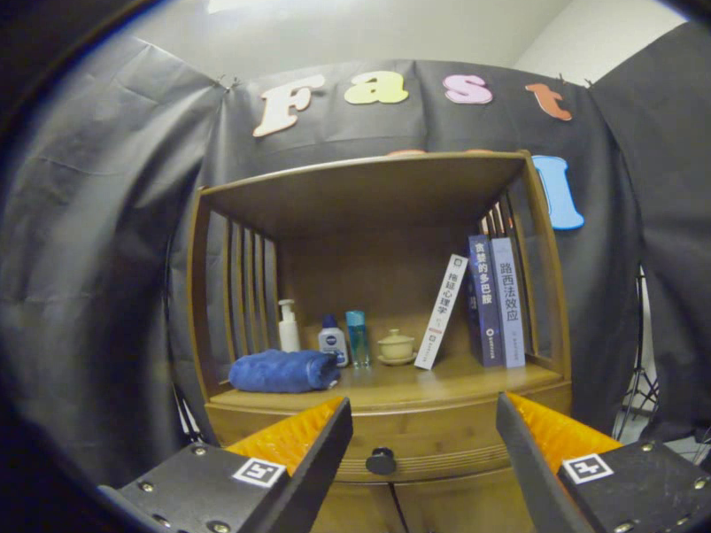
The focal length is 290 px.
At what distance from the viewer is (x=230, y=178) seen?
89.8cm

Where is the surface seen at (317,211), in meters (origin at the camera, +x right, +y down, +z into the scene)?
(-0.081, -0.127, 0.578)

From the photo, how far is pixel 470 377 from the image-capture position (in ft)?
1.298

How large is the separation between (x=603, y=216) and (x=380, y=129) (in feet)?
2.673

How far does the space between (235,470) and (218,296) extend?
81.5 cm

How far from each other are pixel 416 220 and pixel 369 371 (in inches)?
16.16

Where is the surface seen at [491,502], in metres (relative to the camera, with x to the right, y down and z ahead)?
(0.167, 0.396, 0.246)

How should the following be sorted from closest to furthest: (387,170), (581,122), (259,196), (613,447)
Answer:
(613,447), (387,170), (259,196), (581,122)

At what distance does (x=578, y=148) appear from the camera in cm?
76.5

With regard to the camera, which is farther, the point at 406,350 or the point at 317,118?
the point at 317,118

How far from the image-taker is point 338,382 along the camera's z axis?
1.591 ft

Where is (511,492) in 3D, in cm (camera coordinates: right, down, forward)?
(19.5, 37.6, 24.4)

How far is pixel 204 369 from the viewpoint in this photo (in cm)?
38.5

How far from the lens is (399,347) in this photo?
568 mm

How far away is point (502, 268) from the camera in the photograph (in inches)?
17.12

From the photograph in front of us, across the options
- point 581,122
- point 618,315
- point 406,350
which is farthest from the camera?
point 581,122

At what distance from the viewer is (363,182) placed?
0.458m

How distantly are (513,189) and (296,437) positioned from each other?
538mm

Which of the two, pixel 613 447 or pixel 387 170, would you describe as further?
pixel 387 170

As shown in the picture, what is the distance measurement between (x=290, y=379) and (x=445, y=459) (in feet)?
0.860

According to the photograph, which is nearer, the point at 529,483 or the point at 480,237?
the point at 529,483

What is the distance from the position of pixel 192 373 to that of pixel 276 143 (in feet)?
2.829

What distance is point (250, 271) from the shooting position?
1.981ft
